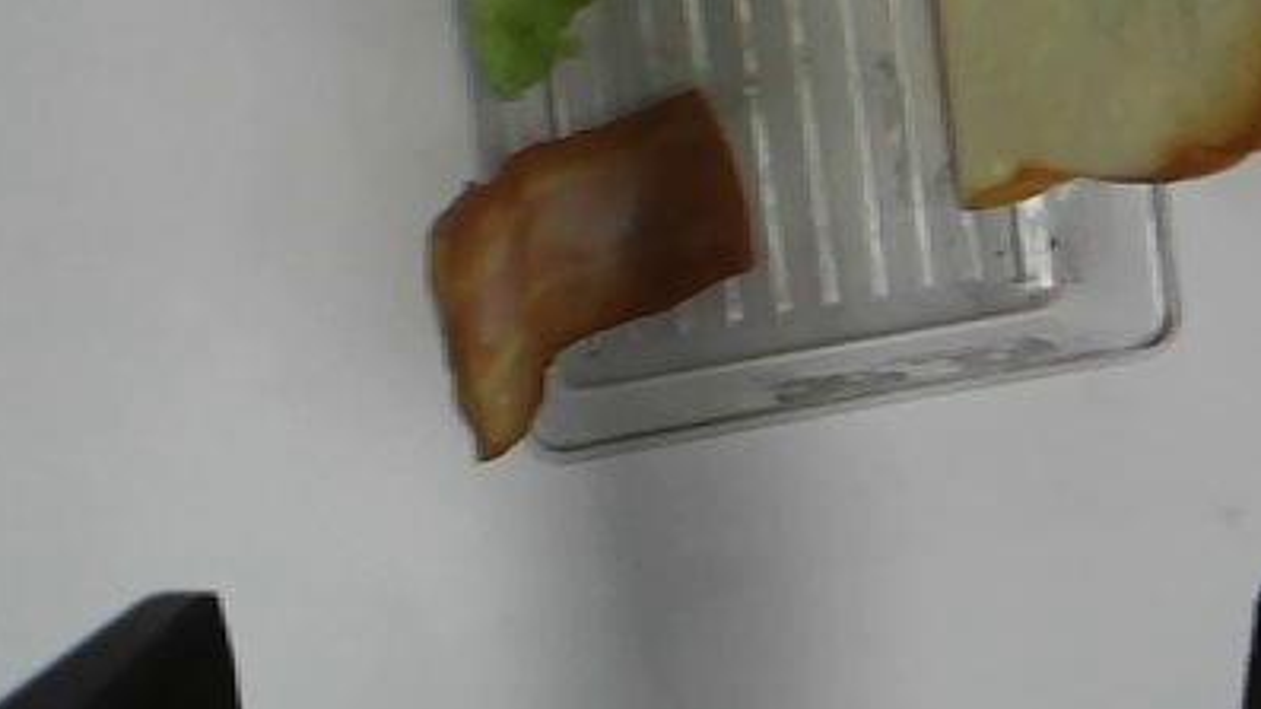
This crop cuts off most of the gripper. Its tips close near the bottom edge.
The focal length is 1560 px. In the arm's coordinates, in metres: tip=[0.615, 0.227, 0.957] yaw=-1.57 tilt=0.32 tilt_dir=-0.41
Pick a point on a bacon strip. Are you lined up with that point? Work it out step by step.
Bacon strip: at (611, 224)
Going straight down, the gripper lands at: (581, 350)
Error right in the picture ~ 0.006 m
Error up in the picture ~ 0.028 m
Picture right, in the arm's axes = (cos(yaw), sin(yaw)) = (cos(-1.57), sin(-1.57)) = (0.001, -1.000)
Picture up, in the arm's axes = (-sin(yaw), cos(yaw)) = (1.000, 0.001)
Move = error right * picture right + error up * picture up = 0.006 * (0.001, -1.000) + 0.028 * (1.000, 0.001) = (0.028, -0.006) m
Goal = tip + move = (0.615, 0.227) + (0.028, -0.006) = (0.643, 0.221) m
Length of the move = sqrt(0.028**2 + (-0.006)**2) = 0.029 m
Lined up (within 0.02 m)? 0.029 >= 0.02, so no
